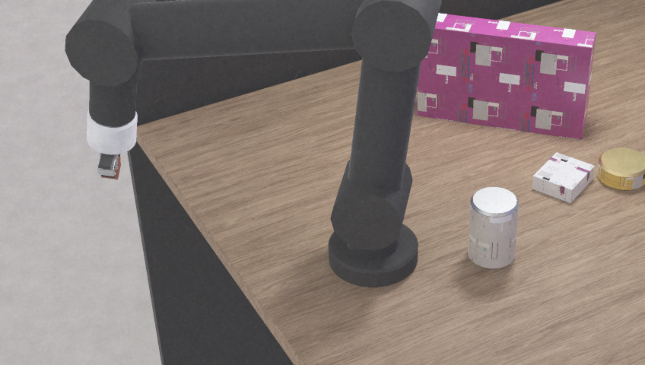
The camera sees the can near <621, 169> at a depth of 1.98m.
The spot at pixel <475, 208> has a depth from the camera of 1.79m.
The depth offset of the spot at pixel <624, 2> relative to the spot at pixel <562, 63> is 0.49m.
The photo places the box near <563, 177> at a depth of 1.98m.
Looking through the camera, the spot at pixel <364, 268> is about 1.80m away.
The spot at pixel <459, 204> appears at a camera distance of 1.98m.
